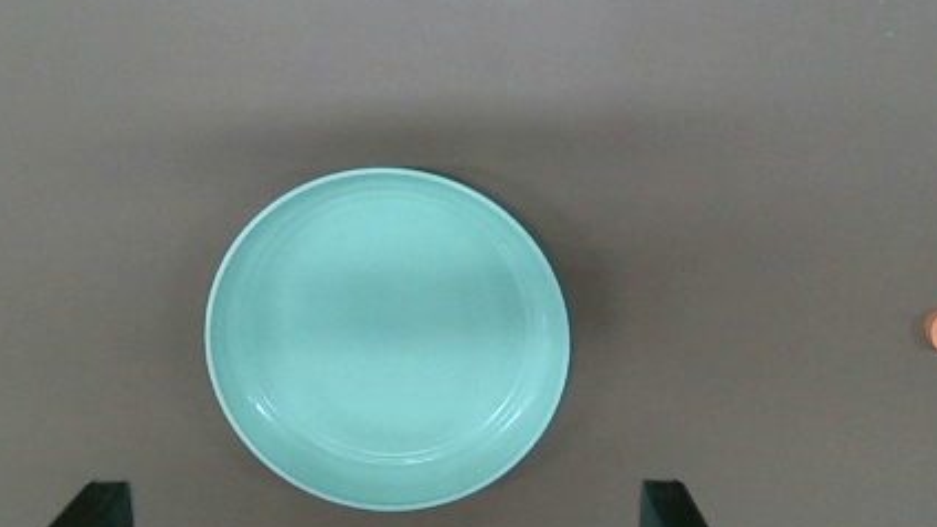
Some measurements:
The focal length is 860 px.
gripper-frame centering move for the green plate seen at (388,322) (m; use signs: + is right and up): (-0.02, -0.05)
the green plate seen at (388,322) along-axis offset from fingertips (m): 0.31
